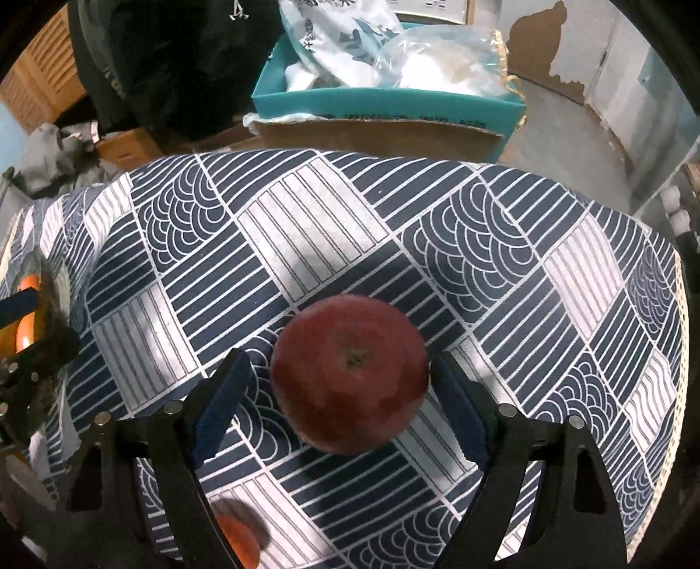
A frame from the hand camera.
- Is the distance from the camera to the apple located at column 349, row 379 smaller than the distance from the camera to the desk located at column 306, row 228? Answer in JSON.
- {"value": true}
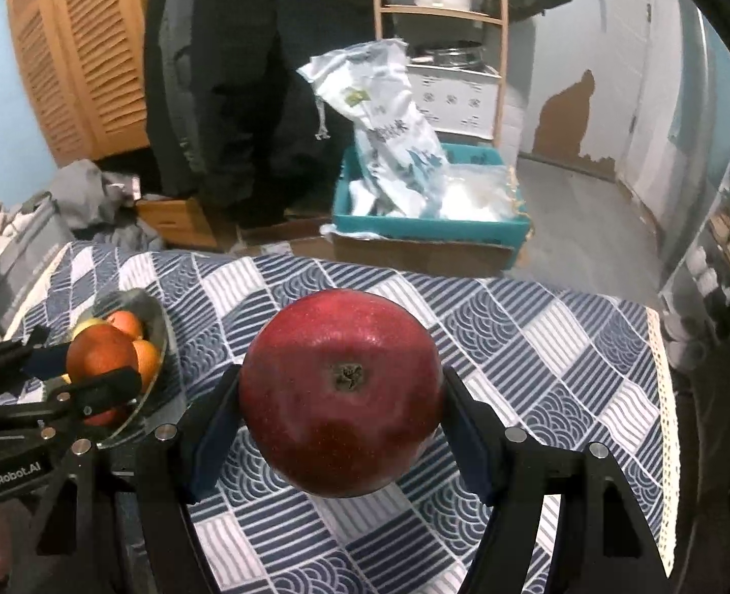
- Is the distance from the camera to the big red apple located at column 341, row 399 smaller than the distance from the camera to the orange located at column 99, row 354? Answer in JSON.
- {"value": true}
